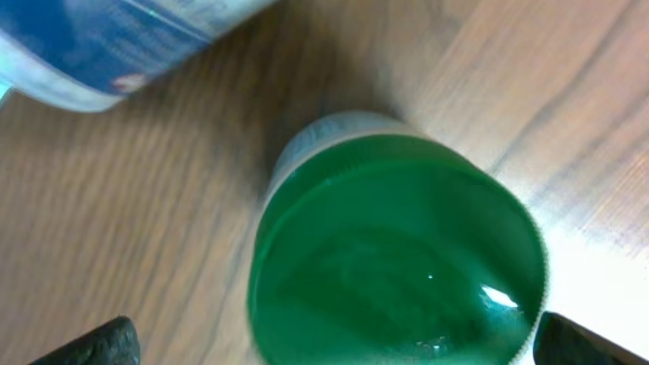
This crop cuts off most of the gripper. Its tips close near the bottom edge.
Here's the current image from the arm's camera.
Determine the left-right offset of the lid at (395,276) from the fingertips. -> 14mm to the right
